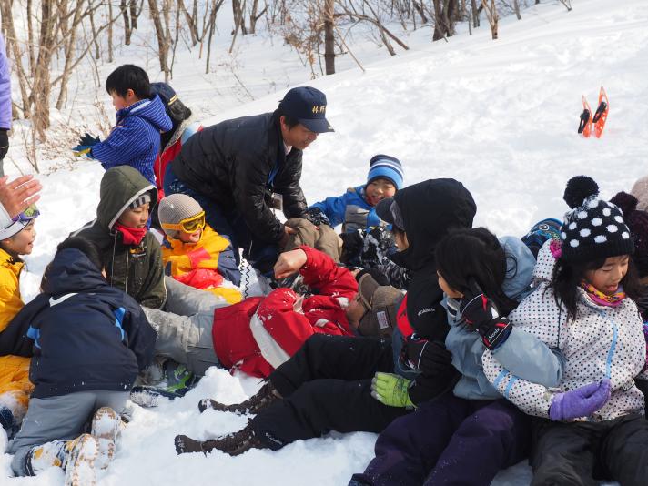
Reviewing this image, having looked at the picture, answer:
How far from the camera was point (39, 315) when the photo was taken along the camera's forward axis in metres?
3.45

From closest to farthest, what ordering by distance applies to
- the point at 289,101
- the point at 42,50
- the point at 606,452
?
1. the point at 606,452
2. the point at 289,101
3. the point at 42,50

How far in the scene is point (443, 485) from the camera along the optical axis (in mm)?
2374

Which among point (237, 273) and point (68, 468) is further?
point (237, 273)

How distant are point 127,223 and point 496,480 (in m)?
2.45

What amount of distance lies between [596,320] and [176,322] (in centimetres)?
219

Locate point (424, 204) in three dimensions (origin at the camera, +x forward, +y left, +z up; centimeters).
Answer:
(301, -42, 16)

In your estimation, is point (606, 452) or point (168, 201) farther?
point (168, 201)

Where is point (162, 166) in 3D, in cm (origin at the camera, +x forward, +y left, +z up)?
(583, 129, 62)

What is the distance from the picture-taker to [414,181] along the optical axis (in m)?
6.44

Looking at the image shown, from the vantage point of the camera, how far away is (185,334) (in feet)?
12.7

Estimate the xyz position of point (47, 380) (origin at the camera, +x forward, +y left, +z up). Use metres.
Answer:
(3.18, 1.21, -0.60)

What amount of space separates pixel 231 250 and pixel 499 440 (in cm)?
287

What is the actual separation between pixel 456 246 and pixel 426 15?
19.0 metres

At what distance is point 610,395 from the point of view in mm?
2602

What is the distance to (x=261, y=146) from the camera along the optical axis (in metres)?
4.71

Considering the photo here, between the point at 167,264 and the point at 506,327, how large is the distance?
9.16 ft

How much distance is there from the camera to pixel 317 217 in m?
5.41

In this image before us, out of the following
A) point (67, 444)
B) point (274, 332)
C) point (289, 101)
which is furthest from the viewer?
point (289, 101)

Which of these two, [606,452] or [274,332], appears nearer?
[606,452]

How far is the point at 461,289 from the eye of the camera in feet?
8.69

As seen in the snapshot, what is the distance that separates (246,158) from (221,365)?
149 cm

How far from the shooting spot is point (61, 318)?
130 inches
